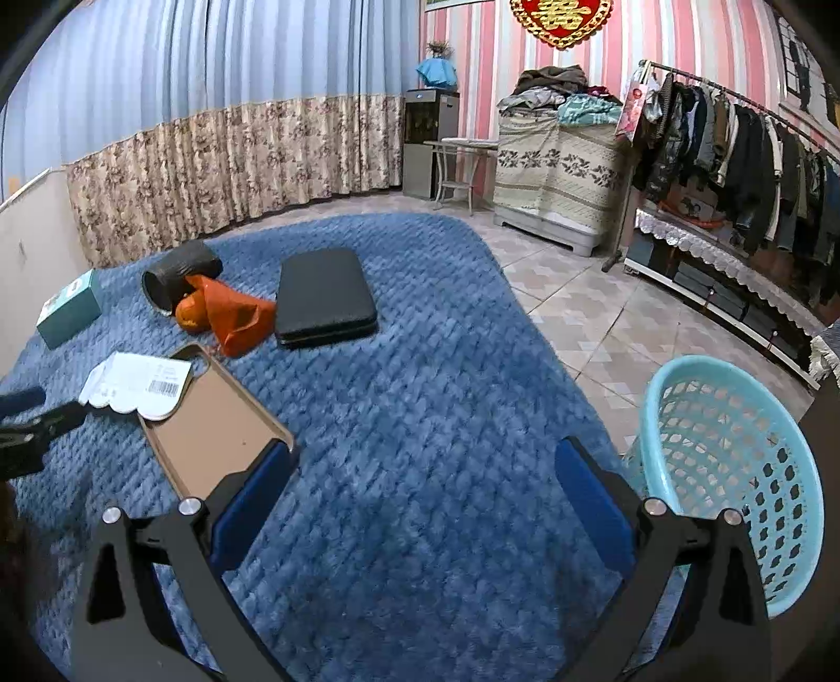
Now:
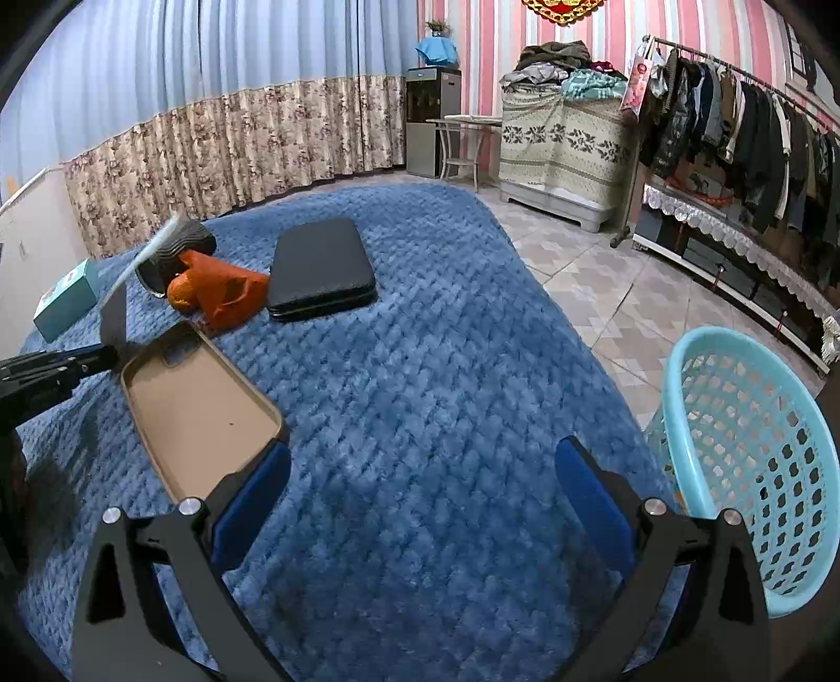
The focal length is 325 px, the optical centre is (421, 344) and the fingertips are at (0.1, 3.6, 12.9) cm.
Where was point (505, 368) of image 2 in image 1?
[495, 397]
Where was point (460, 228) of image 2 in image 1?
[456, 262]
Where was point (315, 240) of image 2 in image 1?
[319, 271]
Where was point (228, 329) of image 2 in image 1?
[238, 354]
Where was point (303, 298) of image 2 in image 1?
[309, 328]
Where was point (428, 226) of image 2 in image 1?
[426, 259]
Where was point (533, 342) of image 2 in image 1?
[521, 374]
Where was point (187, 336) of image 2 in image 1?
[197, 357]
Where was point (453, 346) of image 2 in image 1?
[448, 377]
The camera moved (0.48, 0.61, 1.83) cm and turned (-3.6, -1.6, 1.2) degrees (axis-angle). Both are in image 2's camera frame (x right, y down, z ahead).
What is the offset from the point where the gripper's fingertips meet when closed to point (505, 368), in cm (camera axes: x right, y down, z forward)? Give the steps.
Match in image 1: (495, 397)
Lens distortion: small
Corrected for the turn = (495, 397) rotated by (3.6, 1.6, -1.2) degrees = (505, 375)
Disparity in y = 375 − 368 = 7 px, too small to triangulate
Estimated depth ≈ 17.3 cm
Right of the camera = (x − centre x) × depth / focal length = (505 − 421) × 17.3 / 325 = 4.5 cm
Down from the camera = (y − centre y) × depth / focal length = (368 − 344) × 17.3 / 325 = 1.3 cm
From the fingertips = (right, down, depth) − fingertips = (4.5, 1.3, 17.3) − (0.1, 3.6, 12.9) = (4.4, -2.3, 4.4) cm
Between the fingers? no
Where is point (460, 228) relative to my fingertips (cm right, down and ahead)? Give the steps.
Match in image 1: (456, 262)
Lens distortion: too large to triangulate
Estimated depth ≈ 30.5 cm
Right of the camera ≈ 3.9 cm
Down from the camera ≈ -11.4 cm
From the fingertips = (right, down, depth) − fingertips = (3.9, -11.4, 30.5) − (0.1, 3.6, 12.9) = (3.8, -15.0, 17.6) cm
Between the fingers? no
